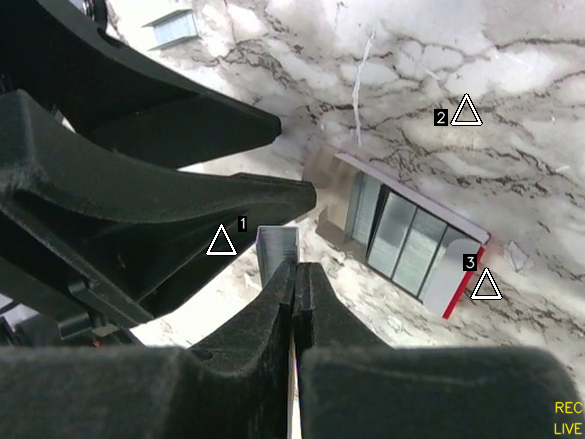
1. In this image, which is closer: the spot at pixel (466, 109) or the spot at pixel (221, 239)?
the spot at pixel (466, 109)
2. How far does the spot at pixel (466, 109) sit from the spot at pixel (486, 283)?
approximately 6.5 cm
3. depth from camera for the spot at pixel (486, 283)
approximately 16.0 cm
